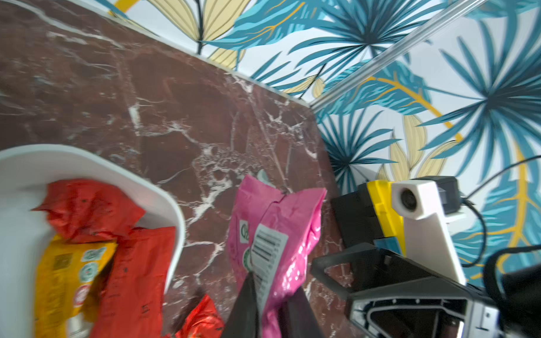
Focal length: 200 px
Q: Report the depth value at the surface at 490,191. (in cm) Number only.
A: 53.6
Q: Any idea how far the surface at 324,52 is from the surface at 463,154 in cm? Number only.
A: 48.9
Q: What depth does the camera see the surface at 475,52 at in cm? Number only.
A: 55.3
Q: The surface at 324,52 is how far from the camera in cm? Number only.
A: 59.8
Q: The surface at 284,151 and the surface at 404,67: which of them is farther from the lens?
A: surface at 404,67
